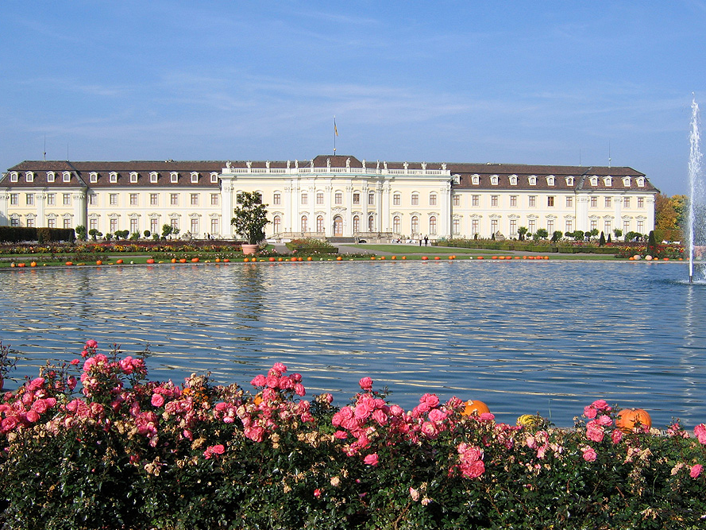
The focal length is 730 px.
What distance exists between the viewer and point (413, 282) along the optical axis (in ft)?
81.4

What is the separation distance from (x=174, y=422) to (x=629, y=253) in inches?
1683

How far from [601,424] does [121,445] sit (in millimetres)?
3160

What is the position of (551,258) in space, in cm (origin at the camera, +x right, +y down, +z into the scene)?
(1114, -35, 4106)

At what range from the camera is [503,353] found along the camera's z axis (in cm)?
1125

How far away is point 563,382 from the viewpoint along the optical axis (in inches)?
365

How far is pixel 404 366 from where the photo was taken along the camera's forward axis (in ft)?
33.6

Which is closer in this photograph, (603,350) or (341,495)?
(341,495)

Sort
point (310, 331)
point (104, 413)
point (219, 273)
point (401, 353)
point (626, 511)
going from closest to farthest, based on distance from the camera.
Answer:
point (626, 511), point (104, 413), point (401, 353), point (310, 331), point (219, 273)

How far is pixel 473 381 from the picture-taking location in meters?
9.24

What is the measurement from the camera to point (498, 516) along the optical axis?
14.1 ft

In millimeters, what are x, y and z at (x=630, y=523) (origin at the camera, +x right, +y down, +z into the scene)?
(1583, 1470, 4167)

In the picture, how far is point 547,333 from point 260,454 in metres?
9.56

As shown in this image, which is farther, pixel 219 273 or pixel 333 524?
pixel 219 273

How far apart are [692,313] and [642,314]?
1291 millimetres

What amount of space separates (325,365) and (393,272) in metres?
20.3

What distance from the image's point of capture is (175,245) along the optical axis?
49694 mm

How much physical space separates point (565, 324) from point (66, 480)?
11.6 meters

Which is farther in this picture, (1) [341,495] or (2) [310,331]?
(2) [310,331]

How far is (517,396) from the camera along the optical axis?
854cm

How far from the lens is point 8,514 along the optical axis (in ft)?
14.8

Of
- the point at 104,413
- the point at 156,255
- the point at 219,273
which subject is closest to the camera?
the point at 104,413

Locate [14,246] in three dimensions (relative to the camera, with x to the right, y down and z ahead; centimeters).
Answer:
(-1805, -97, 3904)
